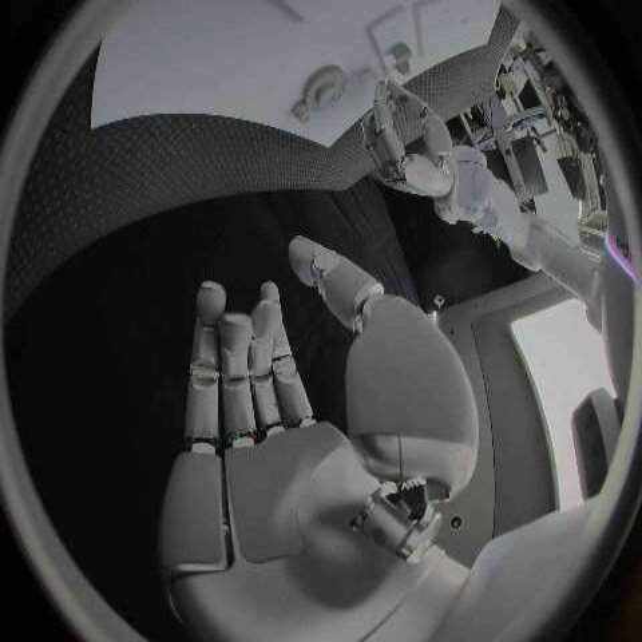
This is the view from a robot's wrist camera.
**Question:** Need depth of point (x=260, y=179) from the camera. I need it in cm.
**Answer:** 29.6 centimetres.

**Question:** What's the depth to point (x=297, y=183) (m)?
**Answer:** 0.412 metres.

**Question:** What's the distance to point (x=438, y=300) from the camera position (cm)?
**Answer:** 295.8 centimetres.

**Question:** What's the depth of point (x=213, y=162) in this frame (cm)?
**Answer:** 18.1 centimetres.

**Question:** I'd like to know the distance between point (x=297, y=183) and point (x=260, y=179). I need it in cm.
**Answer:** 14.5 centimetres.

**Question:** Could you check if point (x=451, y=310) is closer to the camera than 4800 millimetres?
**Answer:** Yes.

